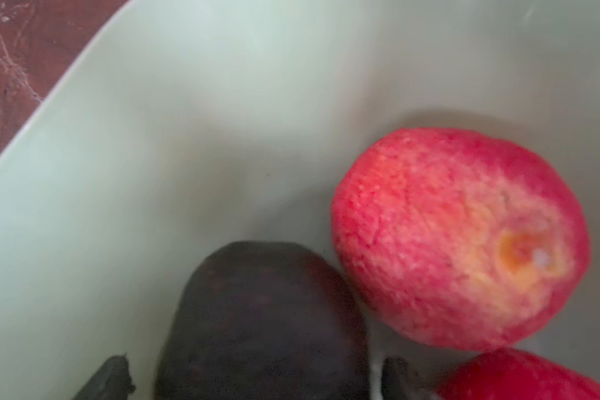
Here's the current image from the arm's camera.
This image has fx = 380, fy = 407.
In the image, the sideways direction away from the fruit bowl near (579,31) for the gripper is left.
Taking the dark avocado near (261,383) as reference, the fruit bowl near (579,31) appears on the right side in the photo.
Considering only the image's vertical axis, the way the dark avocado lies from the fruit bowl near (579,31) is down.
